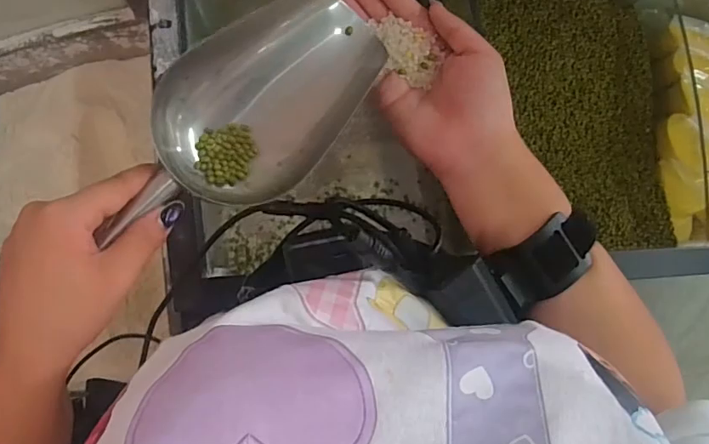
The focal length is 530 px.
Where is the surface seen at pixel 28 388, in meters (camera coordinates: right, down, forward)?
(-0.154, 0.077, 0.204)

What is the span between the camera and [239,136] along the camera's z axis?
1.017 ft

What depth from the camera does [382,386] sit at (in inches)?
6.36

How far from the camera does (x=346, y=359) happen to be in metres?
0.168

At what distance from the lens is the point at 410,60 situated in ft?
1.058

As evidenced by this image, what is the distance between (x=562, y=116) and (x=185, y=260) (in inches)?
18.01

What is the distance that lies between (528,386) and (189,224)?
35.8 cm

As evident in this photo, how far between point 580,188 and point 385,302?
441mm

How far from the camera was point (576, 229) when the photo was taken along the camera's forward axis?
0.274 meters

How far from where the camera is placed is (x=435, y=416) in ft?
0.516

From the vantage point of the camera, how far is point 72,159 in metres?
0.584

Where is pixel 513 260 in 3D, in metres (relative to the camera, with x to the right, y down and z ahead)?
(0.088, 0.018, 0.280)

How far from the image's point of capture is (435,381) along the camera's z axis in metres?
0.164

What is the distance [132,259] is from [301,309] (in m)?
0.090

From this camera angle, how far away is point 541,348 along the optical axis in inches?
6.93

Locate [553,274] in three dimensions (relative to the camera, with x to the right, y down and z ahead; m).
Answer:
(0.109, 0.024, 0.269)
